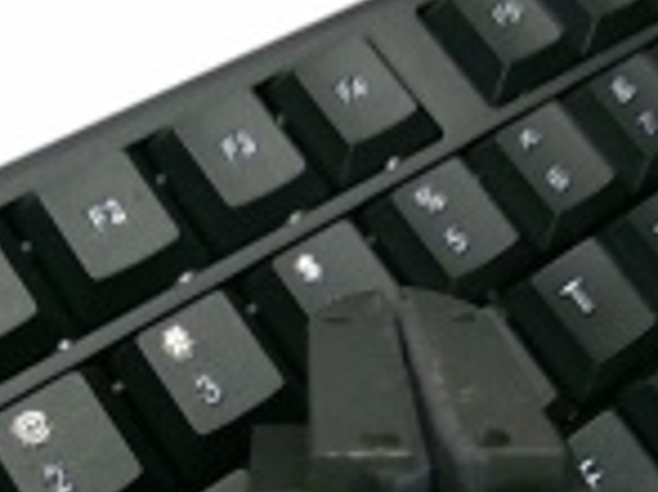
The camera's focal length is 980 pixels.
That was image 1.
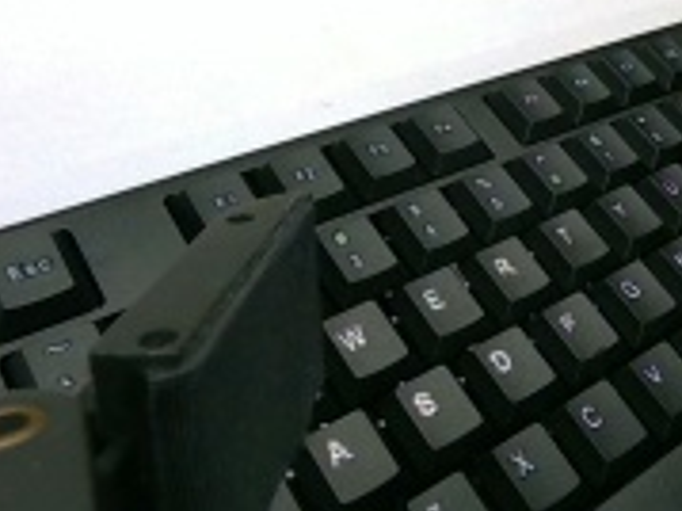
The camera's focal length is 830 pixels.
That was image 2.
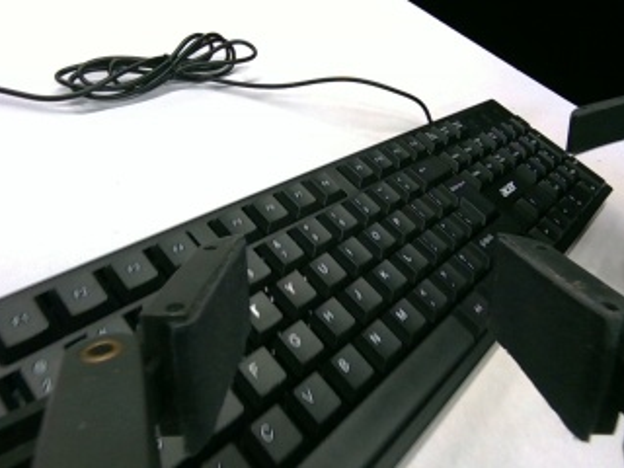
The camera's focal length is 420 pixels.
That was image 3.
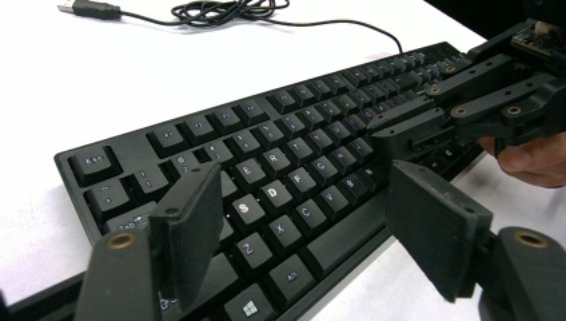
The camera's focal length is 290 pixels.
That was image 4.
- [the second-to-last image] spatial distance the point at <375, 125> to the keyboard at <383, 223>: 13 centimeters.
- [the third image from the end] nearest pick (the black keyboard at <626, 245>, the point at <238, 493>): The point at <238, 493>.
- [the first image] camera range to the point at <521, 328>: 13 centimeters.
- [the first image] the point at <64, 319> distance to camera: 11 centimeters.
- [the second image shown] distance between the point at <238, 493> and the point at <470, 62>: 20 centimeters.
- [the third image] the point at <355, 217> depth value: 22 centimeters.
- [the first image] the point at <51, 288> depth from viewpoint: 11 centimeters.
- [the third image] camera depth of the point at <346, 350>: 16 centimeters.
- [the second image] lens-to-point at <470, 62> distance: 25 centimeters.
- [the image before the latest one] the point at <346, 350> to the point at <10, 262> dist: 14 centimeters.
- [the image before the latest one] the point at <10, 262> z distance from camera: 18 centimeters.
